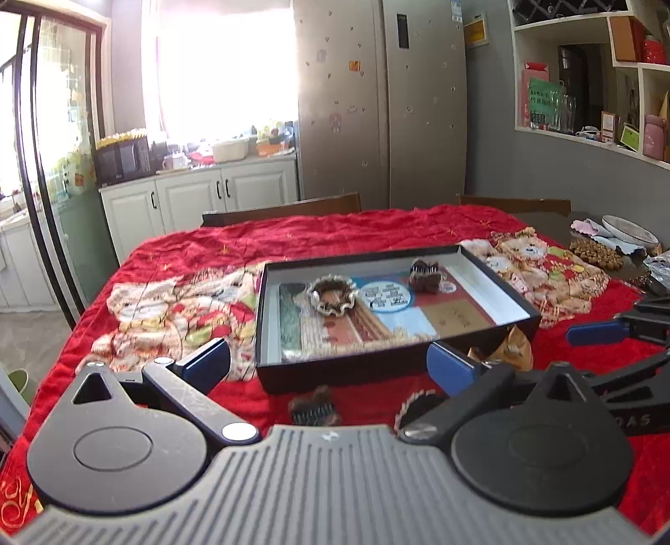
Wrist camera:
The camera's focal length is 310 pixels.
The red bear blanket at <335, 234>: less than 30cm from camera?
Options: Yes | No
No
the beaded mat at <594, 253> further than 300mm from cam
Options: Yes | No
Yes
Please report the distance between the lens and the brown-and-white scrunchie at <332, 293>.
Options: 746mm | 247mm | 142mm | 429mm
429mm
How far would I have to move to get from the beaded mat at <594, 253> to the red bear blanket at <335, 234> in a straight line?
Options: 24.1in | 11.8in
24.1in
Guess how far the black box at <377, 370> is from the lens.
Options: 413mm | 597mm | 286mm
286mm
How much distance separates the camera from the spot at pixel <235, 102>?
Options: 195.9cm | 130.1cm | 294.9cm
195.9cm
